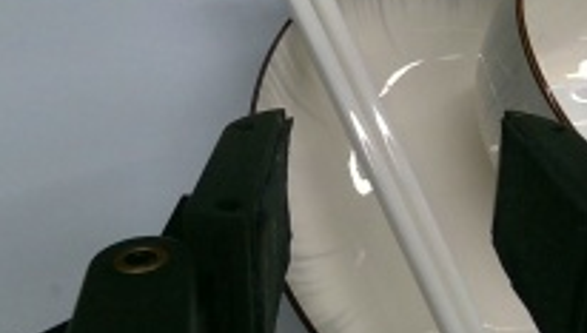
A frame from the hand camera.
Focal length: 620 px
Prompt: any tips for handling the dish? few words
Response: Grip gently, it looks breakable

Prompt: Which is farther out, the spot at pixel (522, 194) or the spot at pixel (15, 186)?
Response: That would be the spot at pixel (15, 186).

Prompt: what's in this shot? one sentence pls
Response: A dark two-fingered gripper is over a cream dish with a thin brown rim, with a long glossy white rod-like item across it and part of a similar rimmed cup or bowl at the upper right.

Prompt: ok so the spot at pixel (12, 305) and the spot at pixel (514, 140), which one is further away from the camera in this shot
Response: Farther: the spot at pixel (12, 305)

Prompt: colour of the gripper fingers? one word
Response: Black

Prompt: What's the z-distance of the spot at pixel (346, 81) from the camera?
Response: 17.7 centimeters, roughly.

